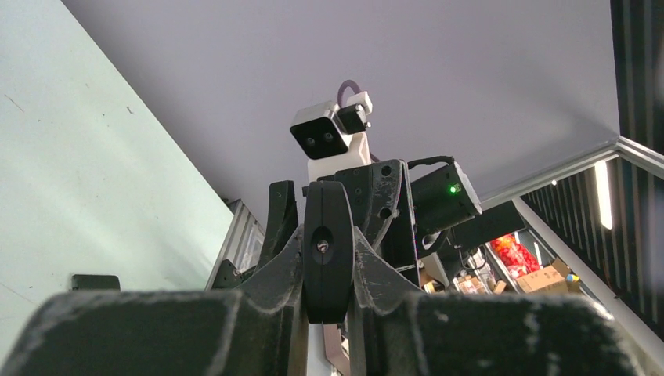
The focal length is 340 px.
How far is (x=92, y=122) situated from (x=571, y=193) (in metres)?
4.214

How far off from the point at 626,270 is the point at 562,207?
2.826 feet

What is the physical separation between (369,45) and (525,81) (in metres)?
0.359

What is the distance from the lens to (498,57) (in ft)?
2.341

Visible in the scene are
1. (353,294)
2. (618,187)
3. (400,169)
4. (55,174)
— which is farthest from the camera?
(618,187)

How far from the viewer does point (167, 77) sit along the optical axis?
71.0cm

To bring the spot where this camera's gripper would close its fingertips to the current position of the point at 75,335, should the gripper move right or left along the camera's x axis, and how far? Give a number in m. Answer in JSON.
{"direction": "left", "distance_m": 0.023}

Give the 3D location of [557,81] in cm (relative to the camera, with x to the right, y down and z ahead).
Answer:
(49.5, -23.7, 74.3)

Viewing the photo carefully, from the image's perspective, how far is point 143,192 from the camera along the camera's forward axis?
0.575m

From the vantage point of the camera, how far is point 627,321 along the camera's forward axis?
3.330 m

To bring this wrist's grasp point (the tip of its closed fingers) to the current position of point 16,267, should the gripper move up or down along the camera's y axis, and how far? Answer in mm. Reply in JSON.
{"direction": "down", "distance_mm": 65}

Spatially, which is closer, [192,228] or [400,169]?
[400,169]

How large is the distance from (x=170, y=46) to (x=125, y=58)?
0.320ft

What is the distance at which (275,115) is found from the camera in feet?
2.500

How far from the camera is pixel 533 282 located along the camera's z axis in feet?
12.628

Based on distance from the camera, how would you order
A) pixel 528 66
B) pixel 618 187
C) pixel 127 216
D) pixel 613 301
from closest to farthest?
pixel 127 216 → pixel 528 66 → pixel 618 187 → pixel 613 301

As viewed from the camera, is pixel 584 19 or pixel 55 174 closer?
pixel 55 174

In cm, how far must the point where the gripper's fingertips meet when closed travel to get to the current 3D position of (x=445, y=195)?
18.4

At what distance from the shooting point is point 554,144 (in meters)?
0.819

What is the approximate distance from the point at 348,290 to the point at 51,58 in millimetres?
657

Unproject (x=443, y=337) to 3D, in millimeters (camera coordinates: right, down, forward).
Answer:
(10, 14, 32)

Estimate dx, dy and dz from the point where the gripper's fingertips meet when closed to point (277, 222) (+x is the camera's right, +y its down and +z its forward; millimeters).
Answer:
(-44, 8, 122)

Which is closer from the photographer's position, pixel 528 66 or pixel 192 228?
pixel 192 228

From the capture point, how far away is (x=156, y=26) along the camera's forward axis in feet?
2.169

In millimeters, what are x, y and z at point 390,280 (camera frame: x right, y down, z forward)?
(14, 23, 84)

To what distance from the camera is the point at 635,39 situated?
79.45 inches

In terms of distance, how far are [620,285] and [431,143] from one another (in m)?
3.867
